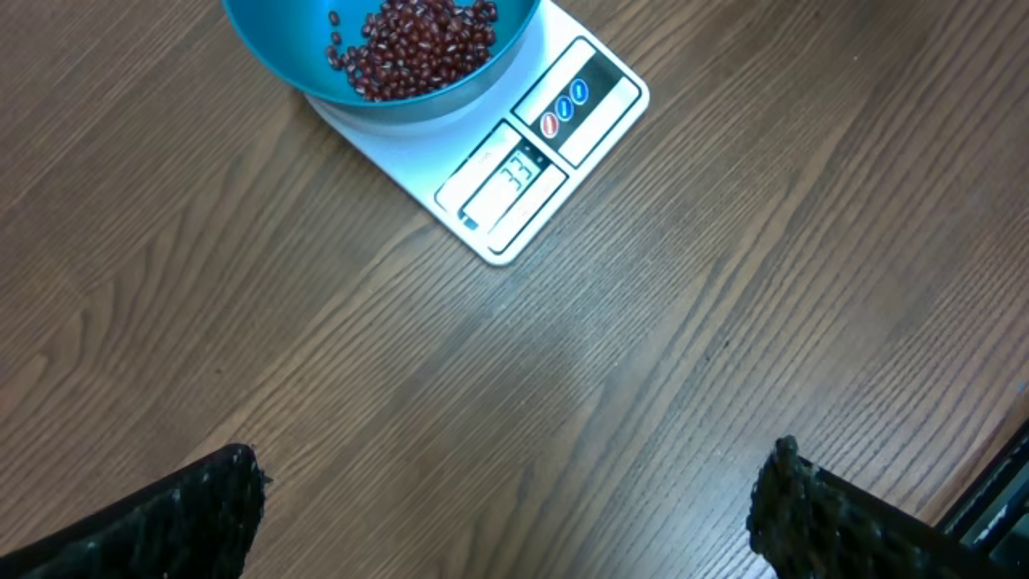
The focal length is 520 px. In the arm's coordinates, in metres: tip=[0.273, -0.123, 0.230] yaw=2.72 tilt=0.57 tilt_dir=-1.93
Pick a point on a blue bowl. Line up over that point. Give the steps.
Blue bowl: pixel (283, 26)
Where the gripper would land: (529, 388)
Offset right in the picture ≈ -0.138 m
Offset up in the picture ≈ 0.202 m
Picture right, in the arm's axes = (cos(yaw), sin(yaw)) = (cos(2.72), sin(2.72)) = (-0.912, 0.409)
Picture up, in the arm's axes = (-sin(yaw), cos(yaw)) = (-0.409, -0.912)
Move = offset right × picture right + offset up × picture up = -0.138 × (-0.912, 0.409) + 0.202 × (-0.409, -0.912) = (0.043, -0.241) m
Goal = tip + move = (0.273, -0.123) + (0.043, -0.241) = (0.316, -0.364) m
Distance to move = √(0.043² + (-0.241)²) = 0.245 m
Lined up before moving (within 0.02 m)? 0.245 ≥ 0.02, so no
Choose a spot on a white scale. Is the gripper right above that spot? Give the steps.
White scale: pixel (491, 163)
Where the gripper would land: (529, 388)
Offset right in the picture ≈ -0.024 m
Offset up in the picture ≈ 0.138 m
Picture right, in the arm's axes = (cos(yaw), sin(yaw)) = (cos(2.72), sin(2.72)) = (-0.912, 0.409)
Picture up, in the arm's axes = (-sin(yaw), cos(yaw)) = (-0.409, -0.912)
Move = offset right × picture right + offset up × picture up = -0.024 × (-0.912, 0.409) + 0.138 × (-0.409, -0.912) = (-0.035, -0.136) m
Goal = tip + move = (0.273, -0.123) + (-0.035, -0.136) = (0.238, -0.259) m
Distance to move = √((-0.035)² + (-0.136)²) = 0.140 m
Lined up (within 0.02 m)? 0.140 ≥ 0.02, so no
